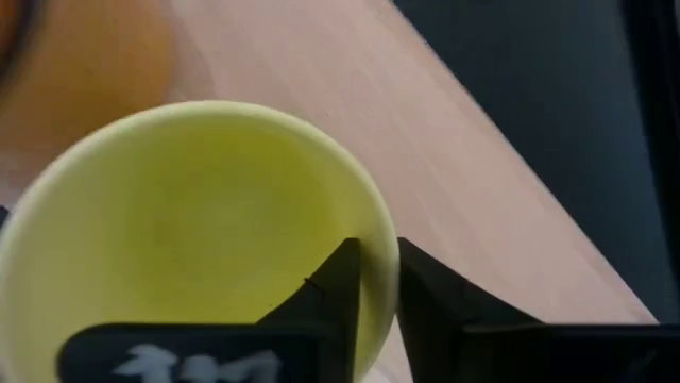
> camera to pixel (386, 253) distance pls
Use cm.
About 9.3 cm.
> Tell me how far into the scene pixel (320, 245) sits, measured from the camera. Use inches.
About 5.2 in.
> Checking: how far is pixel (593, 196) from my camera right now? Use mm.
The depth is 256 mm.
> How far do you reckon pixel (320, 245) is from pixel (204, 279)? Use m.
Just about 0.047 m.
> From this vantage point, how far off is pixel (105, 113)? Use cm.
It's roughly 14.9 cm from the lens.
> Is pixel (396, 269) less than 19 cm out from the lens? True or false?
true
